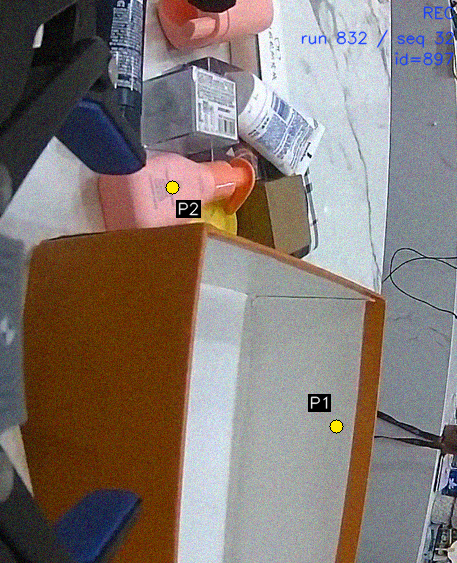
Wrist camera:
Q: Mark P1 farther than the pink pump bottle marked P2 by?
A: 3.1 inches
